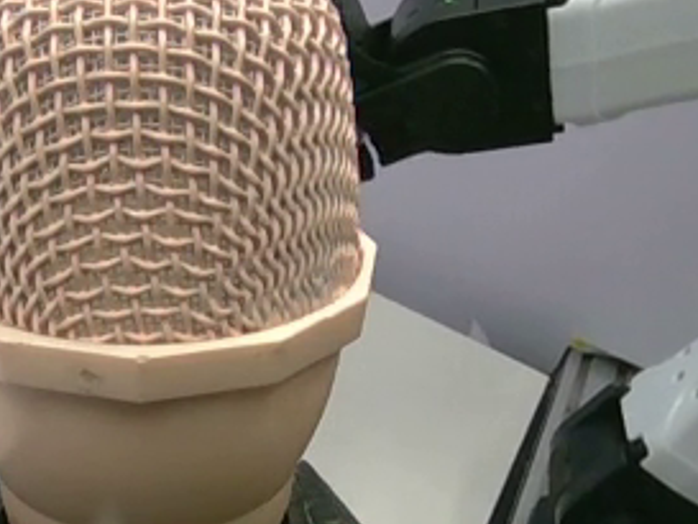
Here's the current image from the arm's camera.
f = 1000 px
Q: Pixel (x=650, y=469) is less than 70 centimetres from camera, true? Reply YES or NO.
A: YES.
Q: i need the depth for pixel (x=254, y=146)
A: Around 9.2 centimetres.
Q: what is distance of pixel (x=512, y=497) to the camera
A: Around 69.0 centimetres.
Q: Of pixel (x=369, y=31) and pixel (x=147, y=310), which has the smaller depth?
A: Pixel (x=147, y=310).
